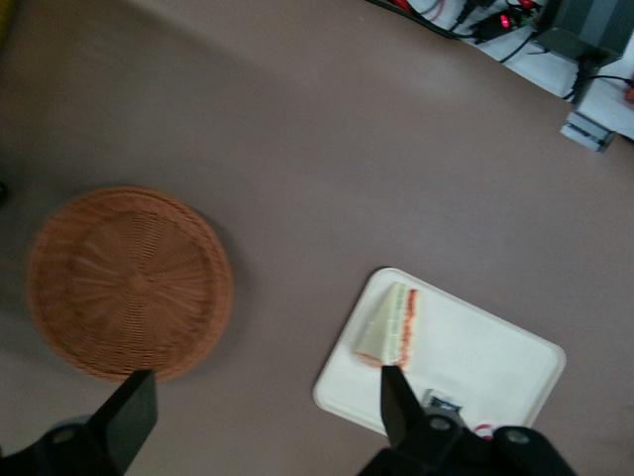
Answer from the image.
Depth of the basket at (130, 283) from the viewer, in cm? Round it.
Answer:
60 centimeters.
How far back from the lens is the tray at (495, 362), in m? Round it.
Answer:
The camera is 0.66 meters from the tray at (495, 362).
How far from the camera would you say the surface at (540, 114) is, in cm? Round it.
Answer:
About 62 centimeters from the camera.
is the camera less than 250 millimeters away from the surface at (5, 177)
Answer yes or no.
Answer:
no
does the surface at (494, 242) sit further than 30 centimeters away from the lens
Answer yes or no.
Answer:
yes
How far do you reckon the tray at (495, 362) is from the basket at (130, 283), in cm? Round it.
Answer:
That's roughly 62 centimeters.
